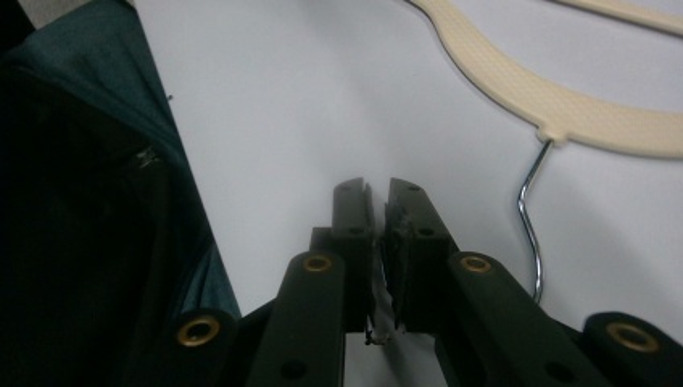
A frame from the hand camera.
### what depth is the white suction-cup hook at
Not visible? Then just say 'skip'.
skip

